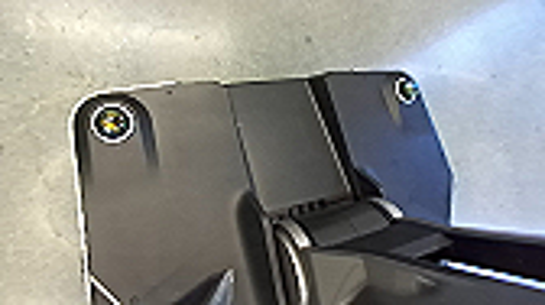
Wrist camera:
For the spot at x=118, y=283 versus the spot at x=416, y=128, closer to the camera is the spot at x=118, y=283.
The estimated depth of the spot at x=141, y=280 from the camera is 38.8 centimeters.
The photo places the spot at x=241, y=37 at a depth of 83.7 centimeters.
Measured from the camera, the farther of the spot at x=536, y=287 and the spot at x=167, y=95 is the spot at x=167, y=95.
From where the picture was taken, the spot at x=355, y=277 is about 30.3 centimeters away.
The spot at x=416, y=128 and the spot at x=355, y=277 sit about 41.0 centimeters from each other.
